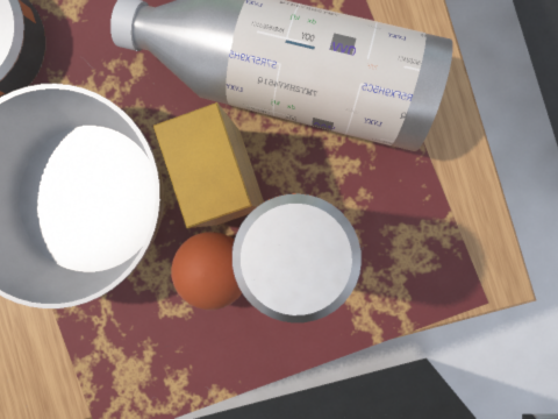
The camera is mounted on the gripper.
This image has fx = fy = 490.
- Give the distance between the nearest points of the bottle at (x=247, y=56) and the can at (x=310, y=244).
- 4.5 cm
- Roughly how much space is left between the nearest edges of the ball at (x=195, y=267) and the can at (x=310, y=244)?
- 0.8 cm
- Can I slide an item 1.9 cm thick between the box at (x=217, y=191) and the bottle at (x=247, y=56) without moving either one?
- no
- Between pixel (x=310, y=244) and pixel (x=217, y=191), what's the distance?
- 7.3 cm
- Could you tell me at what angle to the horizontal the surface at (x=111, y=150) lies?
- 0 degrees
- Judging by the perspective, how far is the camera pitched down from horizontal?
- 86 degrees
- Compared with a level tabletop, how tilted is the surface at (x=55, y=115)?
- 73 degrees
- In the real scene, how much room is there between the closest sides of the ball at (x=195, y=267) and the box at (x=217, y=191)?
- 0.4 cm
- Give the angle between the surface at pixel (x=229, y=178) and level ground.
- 0 degrees
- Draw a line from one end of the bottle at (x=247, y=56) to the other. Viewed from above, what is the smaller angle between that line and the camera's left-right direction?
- 15 degrees
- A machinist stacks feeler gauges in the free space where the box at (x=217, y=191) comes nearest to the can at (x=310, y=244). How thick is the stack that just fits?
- 0.6 cm
